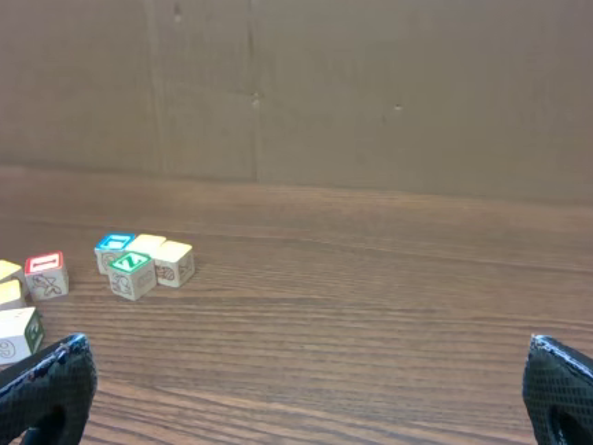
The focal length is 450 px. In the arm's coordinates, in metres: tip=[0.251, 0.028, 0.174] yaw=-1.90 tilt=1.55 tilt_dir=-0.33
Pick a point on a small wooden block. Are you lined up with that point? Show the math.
Small wooden block: pixel (13, 334)
Going straight down, the gripper lands: below the image
Gap right in the image ≈ -0.215 m
Gap up in the image ≈ 0.177 m
Image right, in the arm's axes = (cos(yaw), sin(yaw)) = (cos(-1.90), sin(-1.90)) = (-0.323, -0.946)
Image up, in the arm's axes = (-sin(yaw), cos(yaw)) = (0.946, -0.323)
Move = gap right × image right + gap up × image up = -0.215 × (-0.323, -0.946) + 0.177 × (0.946, -0.323) = (0.237, 0.146) m
Target = tip + move = (0.251, 0.028) + (0.237, 0.146) = (0.488, 0.174) m
Length of the move = √(0.237² + 0.146²) = 0.278 m
Lined up (within 0.02 m)? 0.278 ≥ 0.02, so no
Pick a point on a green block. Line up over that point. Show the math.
Green block: pixel (132, 261)
Going straight down, the gripper lands: below the image
Gap right in the image ≈ -0.159 m
Gap up in the image ≈ 0.269 m
Image right, in the arm's axes = (cos(yaw), sin(yaw)) = (cos(-1.90), sin(-1.90)) = (-0.323, -0.946)
Image up, in the arm's axes = (-sin(yaw), cos(yaw)) = (0.946, -0.323)
Move = gap right × image right + gap up × image up = -0.159 × (-0.323, -0.946) + 0.269 × (0.946, -0.323) = (0.306, 0.064) m
Target = tip + move = (0.251, 0.028) + (0.306, 0.064) = (0.557, 0.092) m
Length of the move = √(0.306² + 0.064²) = 0.313 m
Lined up to begin with (within 0.02 m)? 0.313 ≥ 0.02, so no
